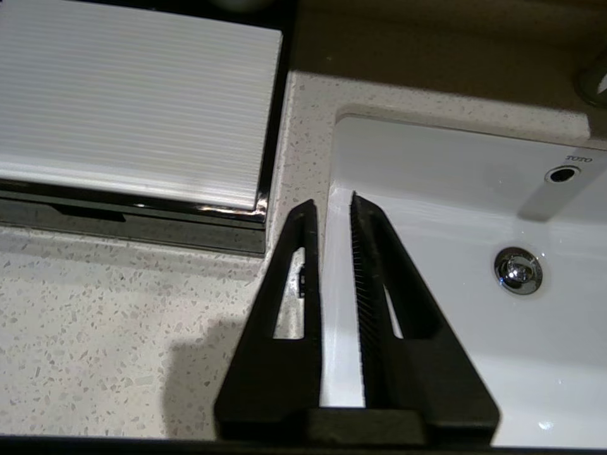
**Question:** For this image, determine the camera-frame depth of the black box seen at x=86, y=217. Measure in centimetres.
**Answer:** 26.0

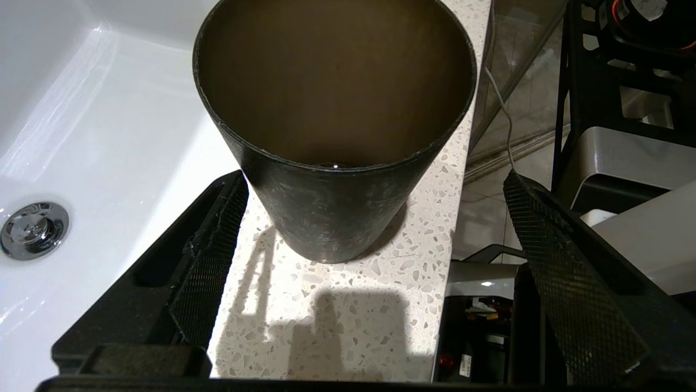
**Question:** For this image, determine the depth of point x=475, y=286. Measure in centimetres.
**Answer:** 80.5

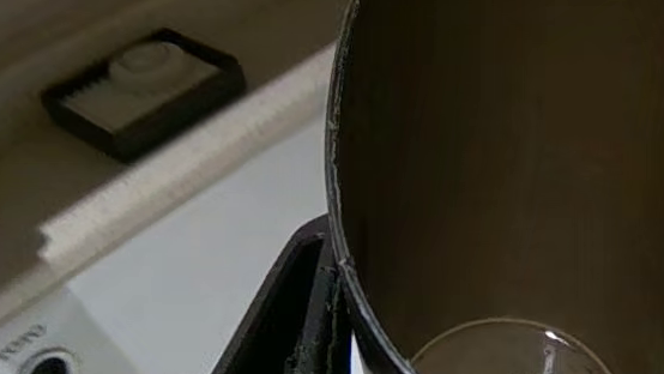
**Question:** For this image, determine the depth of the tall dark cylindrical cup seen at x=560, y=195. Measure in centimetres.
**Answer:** 15.9

